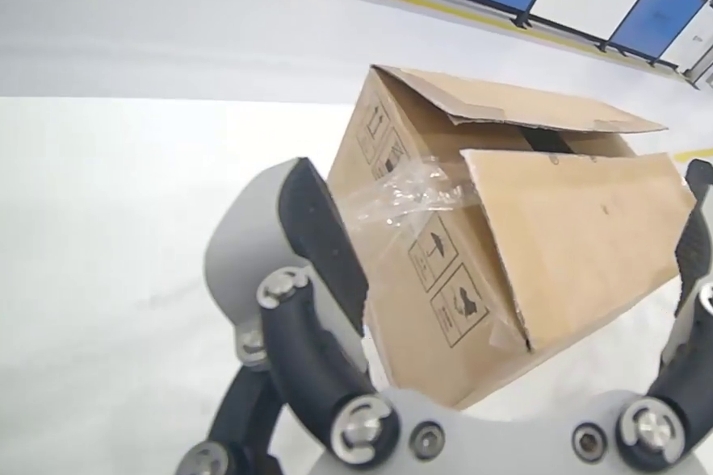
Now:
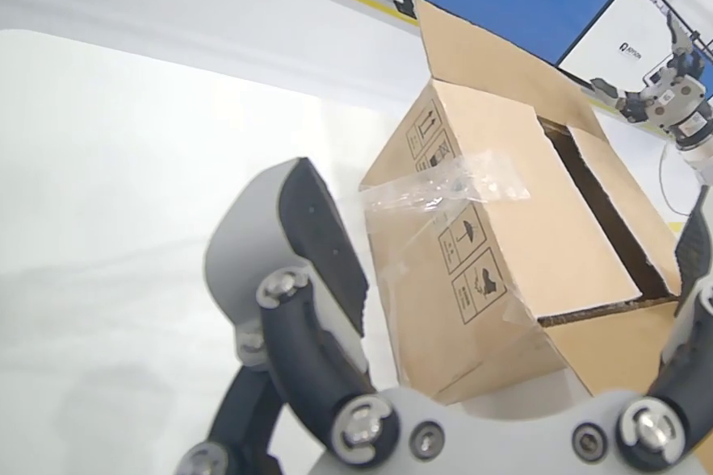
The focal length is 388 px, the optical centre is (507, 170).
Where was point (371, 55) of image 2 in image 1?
[330, 33]
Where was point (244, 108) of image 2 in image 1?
[176, 134]
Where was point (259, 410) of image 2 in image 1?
on the gripper
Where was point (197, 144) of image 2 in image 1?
[129, 188]
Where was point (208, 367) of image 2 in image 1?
[186, 436]
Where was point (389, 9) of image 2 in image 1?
out of view
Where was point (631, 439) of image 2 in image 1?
on the gripper
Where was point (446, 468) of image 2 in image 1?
on the gripper
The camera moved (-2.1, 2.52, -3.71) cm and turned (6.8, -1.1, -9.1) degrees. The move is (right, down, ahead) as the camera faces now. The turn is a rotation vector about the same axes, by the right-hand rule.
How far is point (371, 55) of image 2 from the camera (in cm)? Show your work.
Match in image 1: (330, 33)
Lens distortion: small
With the camera's turn undone = (330, 33) rotated by (-6.8, 1.1, 9.1) degrees = (364, 59)
Disparity in x = 364 - 371 = -7 px, too small to triangulate
Depth by eye ≈ 192.3 cm
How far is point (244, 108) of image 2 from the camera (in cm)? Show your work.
Match in image 1: (176, 134)
Lens distortion: too large to triangulate
Depth by eye ≈ 39.5 cm
